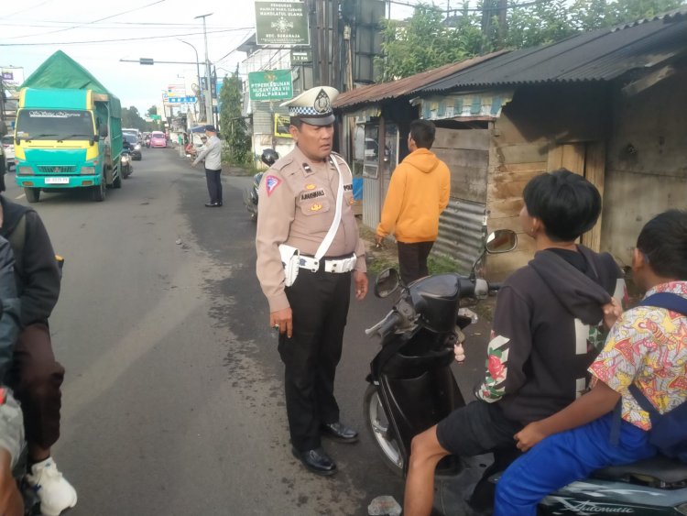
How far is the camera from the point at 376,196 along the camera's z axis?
33.0 feet

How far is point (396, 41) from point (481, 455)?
12050 millimetres

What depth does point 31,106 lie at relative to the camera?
13.9 metres

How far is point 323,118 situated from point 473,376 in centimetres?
238

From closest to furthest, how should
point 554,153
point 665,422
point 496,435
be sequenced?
point 665,422
point 496,435
point 554,153

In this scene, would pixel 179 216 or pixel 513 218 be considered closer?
pixel 513 218

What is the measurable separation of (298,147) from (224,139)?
26.9 m

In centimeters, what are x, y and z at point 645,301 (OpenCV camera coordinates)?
(90, 13, 176)

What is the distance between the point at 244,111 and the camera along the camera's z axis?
98.1 ft

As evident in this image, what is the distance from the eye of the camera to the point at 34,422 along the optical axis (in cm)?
243

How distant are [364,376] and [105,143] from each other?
1289 centimetres

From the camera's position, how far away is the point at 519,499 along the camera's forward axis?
6.34ft

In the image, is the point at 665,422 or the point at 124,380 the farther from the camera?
the point at 124,380

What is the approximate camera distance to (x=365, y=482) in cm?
308

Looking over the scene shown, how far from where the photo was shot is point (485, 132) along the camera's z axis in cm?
659

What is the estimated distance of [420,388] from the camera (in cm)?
265

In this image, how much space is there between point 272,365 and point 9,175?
72.9ft

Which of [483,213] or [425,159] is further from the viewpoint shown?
[483,213]

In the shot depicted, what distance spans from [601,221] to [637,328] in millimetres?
6093

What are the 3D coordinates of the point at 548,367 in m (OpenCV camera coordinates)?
(0.69, 0.37, 2.01)

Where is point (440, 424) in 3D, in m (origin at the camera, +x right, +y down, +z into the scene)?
(0.37, 0.65, 2.29)

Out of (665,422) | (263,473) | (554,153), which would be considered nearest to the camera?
(665,422)

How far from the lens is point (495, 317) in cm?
199
